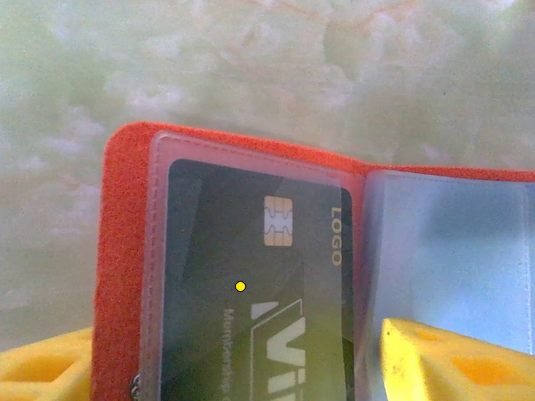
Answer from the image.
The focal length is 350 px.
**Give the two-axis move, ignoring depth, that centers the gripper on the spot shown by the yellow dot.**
Left: 5mm; up: 21mm

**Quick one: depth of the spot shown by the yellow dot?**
74mm

